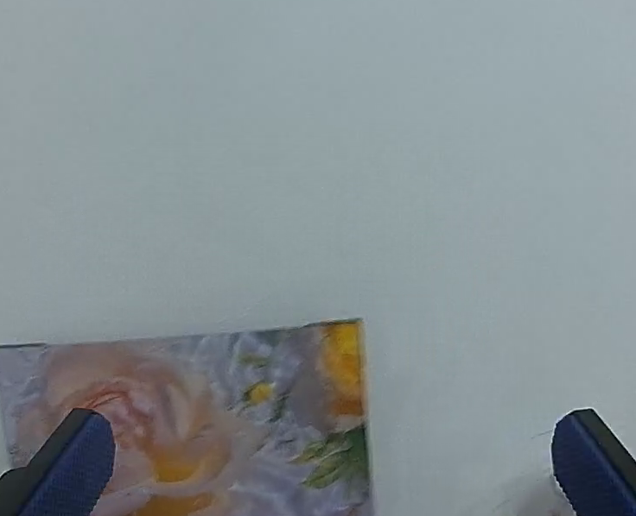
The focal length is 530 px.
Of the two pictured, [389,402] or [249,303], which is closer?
[249,303]

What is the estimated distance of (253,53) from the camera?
0.401m

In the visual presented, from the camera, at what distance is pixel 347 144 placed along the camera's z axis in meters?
0.437

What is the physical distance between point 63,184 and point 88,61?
0.096m

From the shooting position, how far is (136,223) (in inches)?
15.37

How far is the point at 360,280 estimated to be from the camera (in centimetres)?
45.8

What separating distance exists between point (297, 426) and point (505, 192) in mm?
293

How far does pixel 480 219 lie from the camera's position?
0.490m

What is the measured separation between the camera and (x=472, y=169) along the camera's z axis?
1.576 feet

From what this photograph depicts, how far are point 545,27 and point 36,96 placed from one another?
49.1 centimetres

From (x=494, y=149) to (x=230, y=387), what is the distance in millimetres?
324

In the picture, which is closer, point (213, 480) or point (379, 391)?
point (213, 480)

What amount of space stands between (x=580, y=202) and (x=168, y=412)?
463 millimetres

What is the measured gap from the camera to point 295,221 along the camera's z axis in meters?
0.431

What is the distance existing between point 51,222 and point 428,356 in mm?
351

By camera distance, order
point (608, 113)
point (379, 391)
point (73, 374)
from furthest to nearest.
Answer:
point (608, 113), point (379, 391), point (73, 374)

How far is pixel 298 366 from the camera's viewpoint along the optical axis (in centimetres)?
41.6

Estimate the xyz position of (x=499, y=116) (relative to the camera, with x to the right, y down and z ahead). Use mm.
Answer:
(176, -137, 484)

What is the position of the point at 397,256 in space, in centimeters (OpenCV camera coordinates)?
(6.9, -0.1, 46.6)

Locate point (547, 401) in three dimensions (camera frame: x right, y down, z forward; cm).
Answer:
(26.2, 16.5, 55.5)

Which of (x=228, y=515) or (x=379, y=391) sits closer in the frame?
(x=228, y=515)

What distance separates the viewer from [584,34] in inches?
20.07

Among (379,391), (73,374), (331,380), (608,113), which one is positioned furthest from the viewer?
(608,113)
